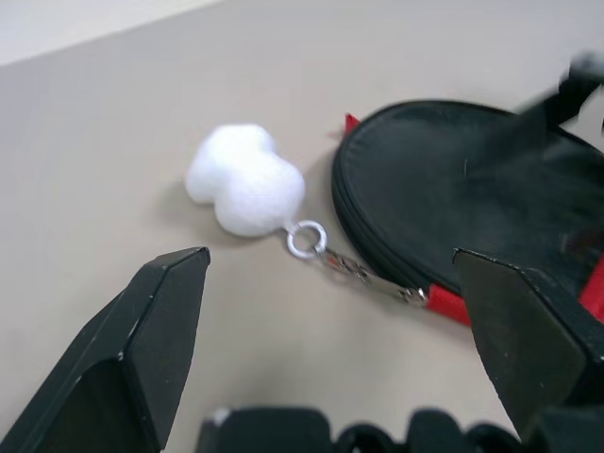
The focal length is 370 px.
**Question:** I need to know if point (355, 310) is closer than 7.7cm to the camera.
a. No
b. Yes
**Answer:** a

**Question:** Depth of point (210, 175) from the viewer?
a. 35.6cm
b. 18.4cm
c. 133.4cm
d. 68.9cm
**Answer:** b

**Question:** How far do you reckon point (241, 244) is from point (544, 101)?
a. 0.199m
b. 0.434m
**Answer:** a

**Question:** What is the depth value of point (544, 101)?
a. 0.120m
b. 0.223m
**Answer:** b

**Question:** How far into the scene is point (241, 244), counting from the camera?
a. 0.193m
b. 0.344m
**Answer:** a

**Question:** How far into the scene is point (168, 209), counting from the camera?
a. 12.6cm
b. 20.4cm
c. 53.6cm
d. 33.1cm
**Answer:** b

